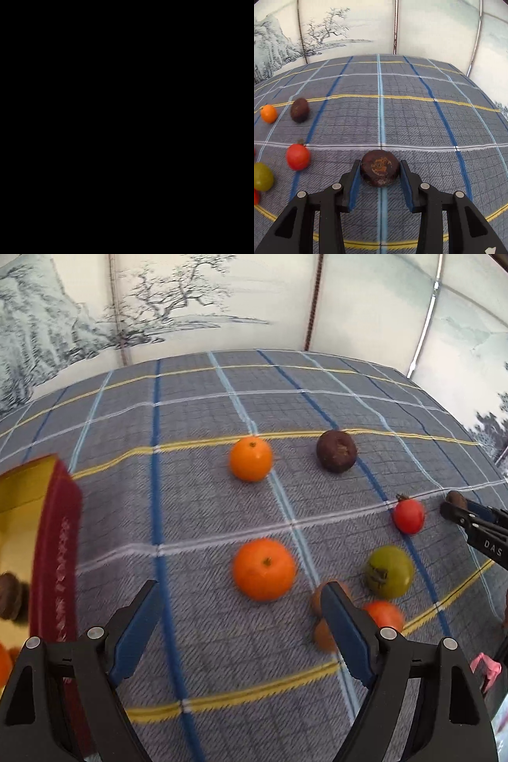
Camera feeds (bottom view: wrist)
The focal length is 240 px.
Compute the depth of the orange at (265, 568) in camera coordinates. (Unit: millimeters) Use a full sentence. The orange at (265, 568) is at a depth of 133 millimeters.
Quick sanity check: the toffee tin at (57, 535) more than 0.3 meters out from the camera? No.
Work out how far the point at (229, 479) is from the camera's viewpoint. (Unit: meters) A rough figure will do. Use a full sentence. The distance from the camera to the point at (229, 479) is 0.21 meters.
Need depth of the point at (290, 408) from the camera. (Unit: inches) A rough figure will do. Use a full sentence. The camera is separated from the point at (290, 408) by 12 inches.
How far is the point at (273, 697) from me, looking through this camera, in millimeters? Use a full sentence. The point at (273, 697) is at a depth of 112 millimeters.
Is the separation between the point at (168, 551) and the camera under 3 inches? No.
